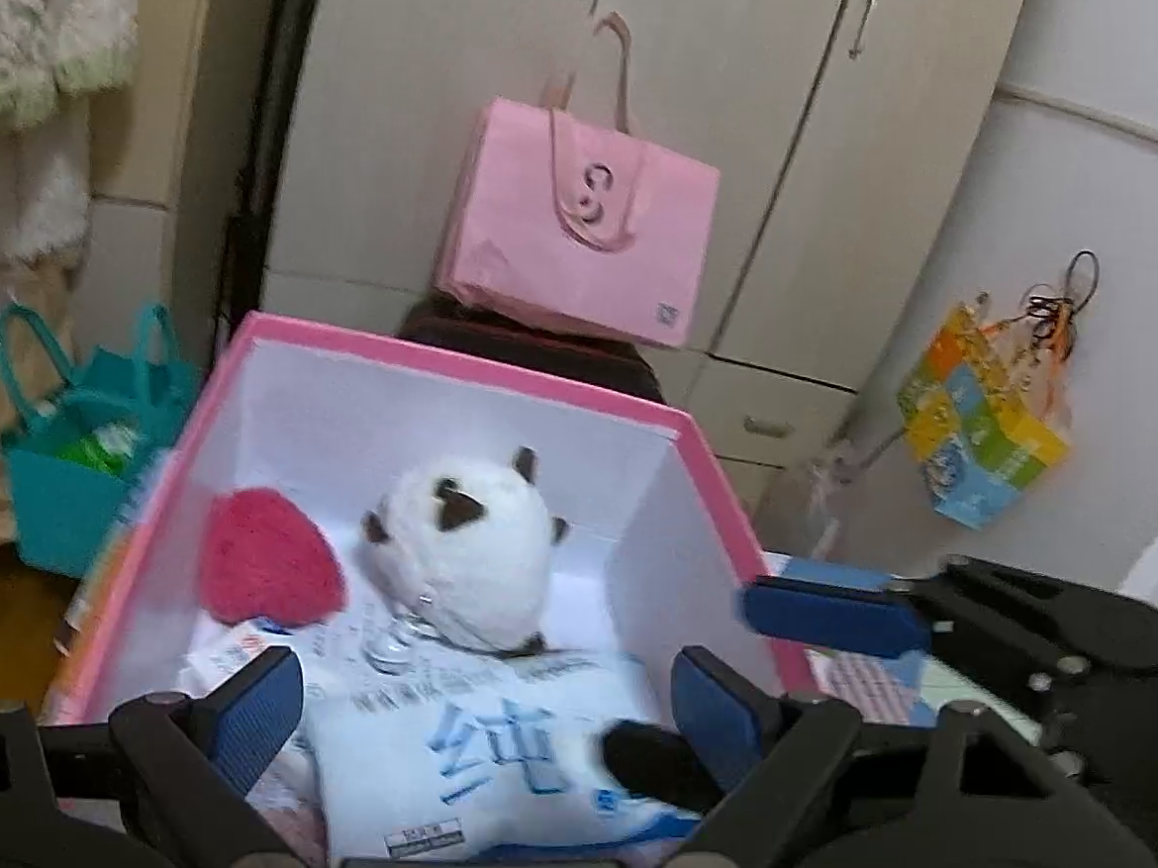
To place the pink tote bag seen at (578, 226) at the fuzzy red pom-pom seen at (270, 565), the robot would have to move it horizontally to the left in the image.
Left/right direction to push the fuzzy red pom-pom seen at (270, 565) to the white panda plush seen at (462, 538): right.
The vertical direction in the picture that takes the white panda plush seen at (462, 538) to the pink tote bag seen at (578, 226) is up.
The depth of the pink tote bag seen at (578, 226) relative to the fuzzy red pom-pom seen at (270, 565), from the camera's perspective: farther.
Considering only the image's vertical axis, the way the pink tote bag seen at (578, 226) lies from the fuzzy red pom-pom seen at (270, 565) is up.
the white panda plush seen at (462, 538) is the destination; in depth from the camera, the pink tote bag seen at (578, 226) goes closer
